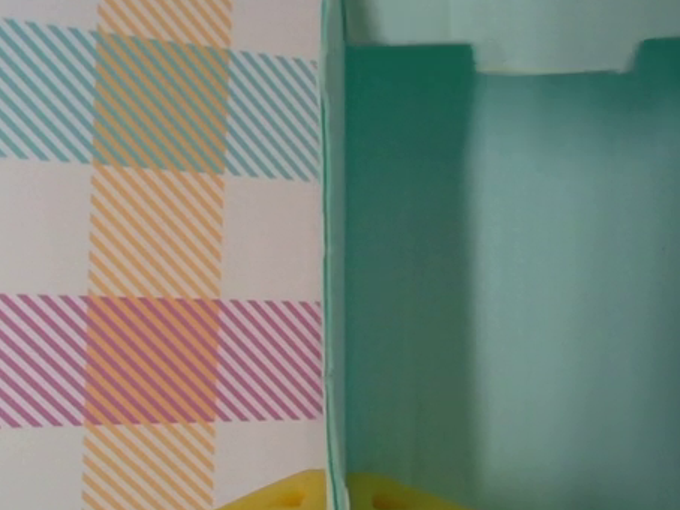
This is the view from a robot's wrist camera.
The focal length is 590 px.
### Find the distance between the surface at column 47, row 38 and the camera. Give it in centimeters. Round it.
39 cm.

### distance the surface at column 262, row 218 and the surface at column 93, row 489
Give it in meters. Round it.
0.22 m.

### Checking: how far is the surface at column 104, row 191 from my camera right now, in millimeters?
394 mm.

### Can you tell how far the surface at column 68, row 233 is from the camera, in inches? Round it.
15 in.

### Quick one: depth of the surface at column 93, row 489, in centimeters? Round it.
39 cm.

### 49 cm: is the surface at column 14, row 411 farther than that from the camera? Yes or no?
No.

